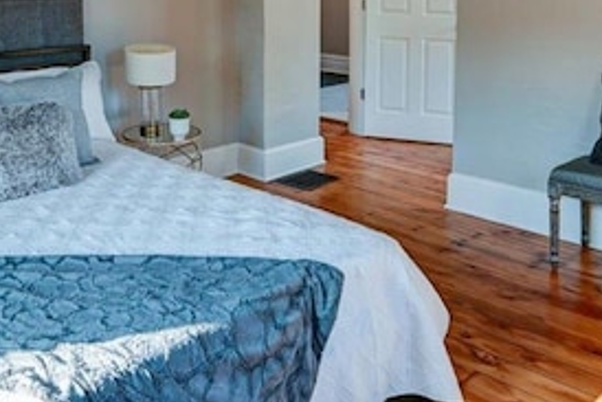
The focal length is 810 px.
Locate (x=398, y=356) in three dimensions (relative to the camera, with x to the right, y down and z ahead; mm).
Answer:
(294, 476, 2585)

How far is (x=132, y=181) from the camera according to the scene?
3.18m

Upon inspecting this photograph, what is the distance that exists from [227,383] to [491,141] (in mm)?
3025

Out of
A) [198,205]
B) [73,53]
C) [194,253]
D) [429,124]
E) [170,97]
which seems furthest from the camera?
[429,124]

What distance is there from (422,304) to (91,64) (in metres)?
2.17

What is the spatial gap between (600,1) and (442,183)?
1.71m

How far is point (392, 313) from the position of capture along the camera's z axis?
254 cm

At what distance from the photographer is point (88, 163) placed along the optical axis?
341 centimetres

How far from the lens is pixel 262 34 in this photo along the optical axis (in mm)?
5158

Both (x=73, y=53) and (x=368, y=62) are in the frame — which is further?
(x=368, y=62)

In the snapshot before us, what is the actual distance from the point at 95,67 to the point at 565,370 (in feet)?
8.12

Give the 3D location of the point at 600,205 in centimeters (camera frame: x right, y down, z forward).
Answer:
(140, 1, 396)

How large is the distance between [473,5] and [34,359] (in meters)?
3.49

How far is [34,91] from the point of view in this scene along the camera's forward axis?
10.8ft

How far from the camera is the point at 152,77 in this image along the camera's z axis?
14.0 feet

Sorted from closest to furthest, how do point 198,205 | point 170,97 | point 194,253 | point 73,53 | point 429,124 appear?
point 194,253
point 198,205
point 73,53
point 170,97
point 429,124

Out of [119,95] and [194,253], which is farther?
[119,95]

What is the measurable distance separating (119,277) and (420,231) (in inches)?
99.0

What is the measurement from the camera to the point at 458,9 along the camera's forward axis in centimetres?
460

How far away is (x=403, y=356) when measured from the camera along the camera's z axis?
103 inches

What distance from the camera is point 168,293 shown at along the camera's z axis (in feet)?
7.05

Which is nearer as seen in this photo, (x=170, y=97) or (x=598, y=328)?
(x=598, y=328)

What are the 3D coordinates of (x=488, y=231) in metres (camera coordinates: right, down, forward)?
(1.00, 0.16, 4.51)
